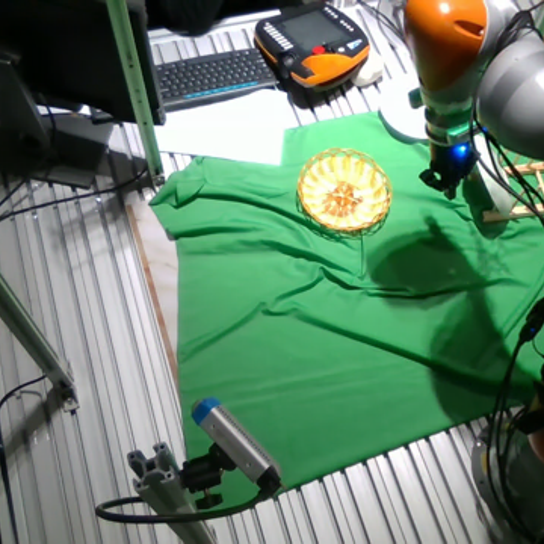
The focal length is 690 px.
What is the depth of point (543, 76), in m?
0.869
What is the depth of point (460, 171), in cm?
127.4
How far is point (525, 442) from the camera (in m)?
0.993
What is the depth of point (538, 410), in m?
0.968
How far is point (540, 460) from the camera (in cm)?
97.2
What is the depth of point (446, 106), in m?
1.105
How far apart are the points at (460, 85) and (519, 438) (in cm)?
54.3
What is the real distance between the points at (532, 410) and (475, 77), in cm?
50.8
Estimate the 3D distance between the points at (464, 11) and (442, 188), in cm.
38.0
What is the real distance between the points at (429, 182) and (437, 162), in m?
0.040
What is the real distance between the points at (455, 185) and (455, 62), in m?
0.335
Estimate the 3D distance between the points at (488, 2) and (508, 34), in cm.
5.7
